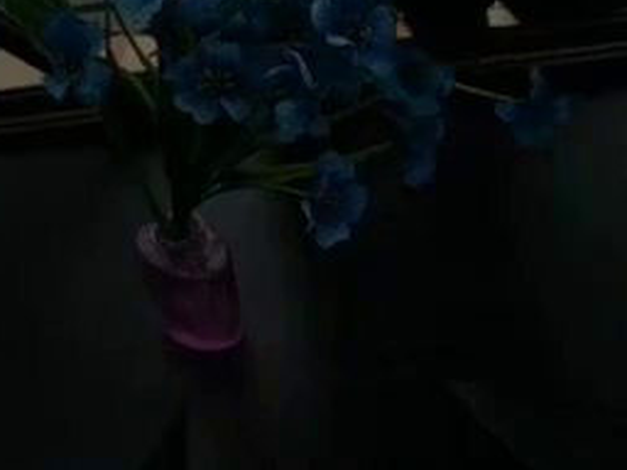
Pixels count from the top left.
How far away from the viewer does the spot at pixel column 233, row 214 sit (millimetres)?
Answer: 597
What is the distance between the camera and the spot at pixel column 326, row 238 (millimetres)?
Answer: 315
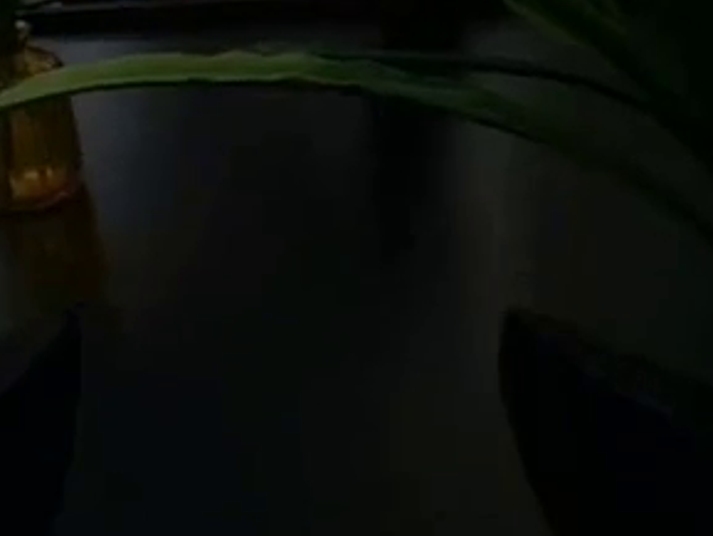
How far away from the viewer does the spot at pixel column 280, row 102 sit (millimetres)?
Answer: 541
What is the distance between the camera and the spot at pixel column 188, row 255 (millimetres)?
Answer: 389
